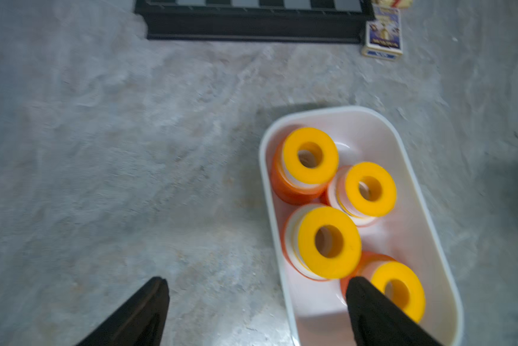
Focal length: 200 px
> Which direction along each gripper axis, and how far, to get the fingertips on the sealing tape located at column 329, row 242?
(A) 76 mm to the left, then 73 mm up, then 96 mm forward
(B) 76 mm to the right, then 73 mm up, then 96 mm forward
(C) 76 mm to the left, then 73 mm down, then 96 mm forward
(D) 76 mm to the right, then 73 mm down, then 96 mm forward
(D) 76 mm to the right, then 73 mm down, then 96 mm forward
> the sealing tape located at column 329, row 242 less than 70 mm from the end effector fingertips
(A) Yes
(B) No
(B) No
